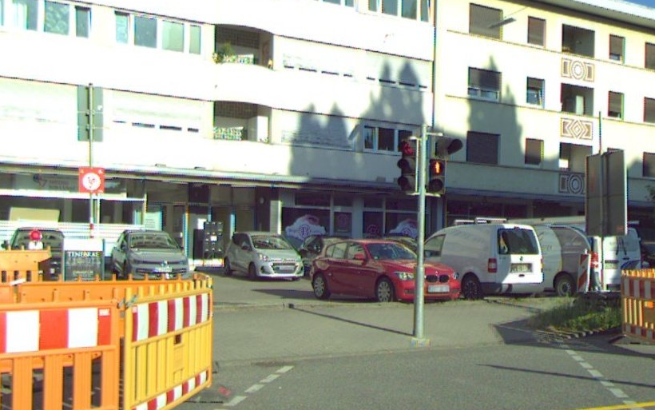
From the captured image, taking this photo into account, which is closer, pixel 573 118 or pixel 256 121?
pixel 256 121

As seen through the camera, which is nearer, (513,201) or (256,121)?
(256,121)

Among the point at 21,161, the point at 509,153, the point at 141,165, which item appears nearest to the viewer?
the point at 21,161

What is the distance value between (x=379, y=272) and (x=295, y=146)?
1487 centimetres

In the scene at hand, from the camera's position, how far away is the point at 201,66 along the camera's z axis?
29099mm

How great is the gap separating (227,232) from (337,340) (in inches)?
780

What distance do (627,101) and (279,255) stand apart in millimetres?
24074

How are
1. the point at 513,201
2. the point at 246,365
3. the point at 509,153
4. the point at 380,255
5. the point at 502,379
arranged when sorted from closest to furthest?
the point at 502,379 → the point at 246,365 → the point at 380,255 → the point at 509,153 → the point at 513,201

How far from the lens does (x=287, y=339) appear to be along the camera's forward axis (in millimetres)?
11351

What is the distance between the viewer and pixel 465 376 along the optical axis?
8.52 meters

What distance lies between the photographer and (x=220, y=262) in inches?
1153

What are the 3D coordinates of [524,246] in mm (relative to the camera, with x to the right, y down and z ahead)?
(4510, 926, 17920)

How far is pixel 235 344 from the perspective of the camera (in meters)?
10.9

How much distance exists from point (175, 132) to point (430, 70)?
39.0ft

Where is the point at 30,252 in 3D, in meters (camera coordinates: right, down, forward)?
(-5.13, 0.80, 13.66)

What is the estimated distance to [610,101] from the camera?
3998 centimetres

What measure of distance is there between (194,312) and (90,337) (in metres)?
1.77

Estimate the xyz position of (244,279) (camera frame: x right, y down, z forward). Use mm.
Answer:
(-2426, 2091, 22981)

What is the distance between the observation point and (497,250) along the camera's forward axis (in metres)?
17.6

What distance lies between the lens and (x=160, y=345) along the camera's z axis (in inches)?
244

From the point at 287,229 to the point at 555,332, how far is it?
1833 centimetres

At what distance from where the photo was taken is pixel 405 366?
9.30 metres

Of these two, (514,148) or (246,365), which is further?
(514,148)
